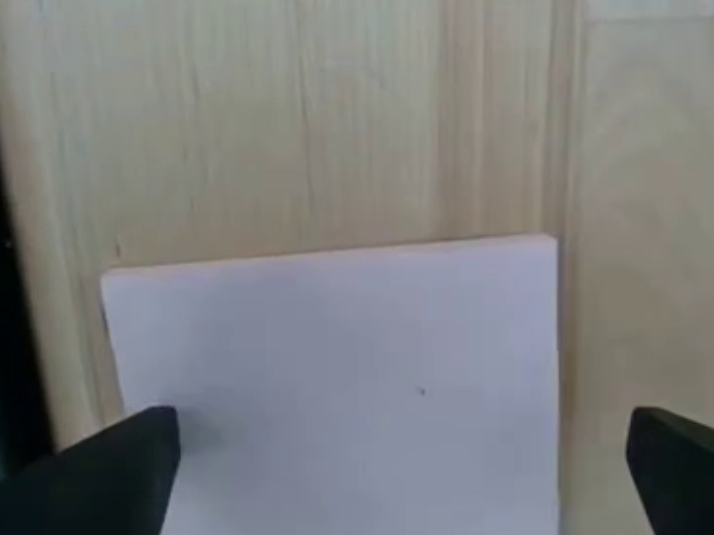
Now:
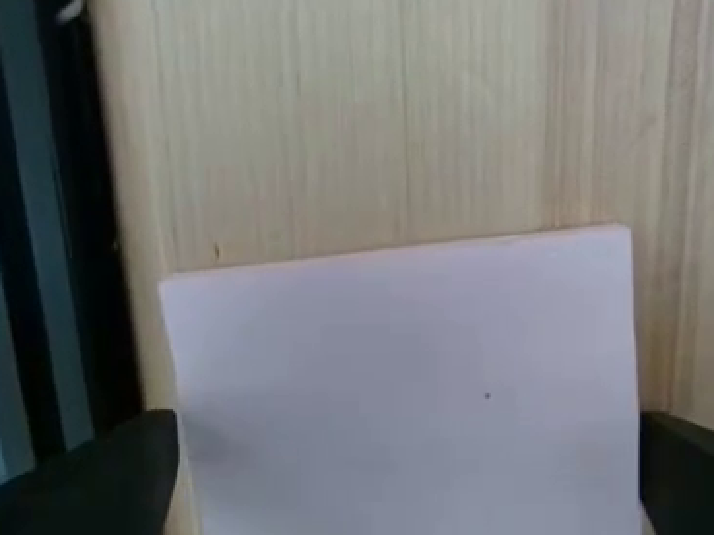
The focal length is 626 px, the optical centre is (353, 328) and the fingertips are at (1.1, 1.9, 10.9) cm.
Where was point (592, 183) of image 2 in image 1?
[483, 183]
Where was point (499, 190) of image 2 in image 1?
[398, 191]
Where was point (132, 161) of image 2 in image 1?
[23, 156]
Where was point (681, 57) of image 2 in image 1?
[559, 69]
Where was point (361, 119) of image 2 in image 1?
[262, 120]
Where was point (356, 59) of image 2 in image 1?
[254, 61]
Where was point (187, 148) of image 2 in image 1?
[83, 144]
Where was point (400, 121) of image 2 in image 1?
[301, 122]
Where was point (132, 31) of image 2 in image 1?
[18, 24]
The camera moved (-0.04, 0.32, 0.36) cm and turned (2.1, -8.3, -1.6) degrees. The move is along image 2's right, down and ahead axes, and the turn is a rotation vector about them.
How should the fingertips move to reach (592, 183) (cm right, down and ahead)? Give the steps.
Same point in image 1: (483, 183)
Lens distortion: small
Corrected for the turn = (483, 183) rotated by (-2.1, 8.3, 1.6) degrees = (584, 207)
Disparity in y = 207 - 183 = 24 px
Pixels from centre = 207 - 328 = -121 px
Depth = (focal length * move down - pixels from centre * move ahead) / disparity = (626 * 0.32 - (-121) * 0.36) / 24 = (200.32 - (-43.56)) / 24 = 243.88 / 24 = 10.2 cm
Right of the camera = (x - centre x) * depth / focal length = (592 - 353) * 10.2 / 626 = 3.9 cm
Down from the camera = (y - centre y) * depth / focal length = (183 - 328) * 10.2 / 626 = -2.4 cm
From the fingertips = (right, down, depth) - fingertips = (3.9, -2.4, 10.2) - (1.1, 1.9, 10.9) = (2.8, -4.3, -0.7) cm
If I closed now, would that point be between the fingertips? no
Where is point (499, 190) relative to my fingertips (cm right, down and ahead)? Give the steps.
Same point in image 1: (398, 191)
Lens distortion: small
Corrected for the turn = (398, 191) rotated by (-2.1, 8.3, 1.6) degrees = (494, 215)
Disparity in y = 215 - 190 = 25 px
Pixels from centre = 215 - 328 = -113 px
Depth = (focal length * move down - pixels from centre * move ahead) / disparity = (626 * 0.32 - (-113) * 0.36) / 25 = (200.32 - (-40.68)) / 25 = 241 / 25 = 9.6 cm
Right of the camera = (x - centre x) * depth / focal length = (499 - 353) * 9.6 / 626 = 2.2 cm
Down from the camera = (y - centre y) * depth / focal length = (190 - 328) * 9.6 / 626 = -2.1 cm
From the fingertips = (right, down, depth) - fingertips = (2.2, -2.1, 9.6) - (1.1, 1.9, 10.9) = (1.1, -4.0, -1.3) cm
If I closed now, would that point be between the fingertips? no
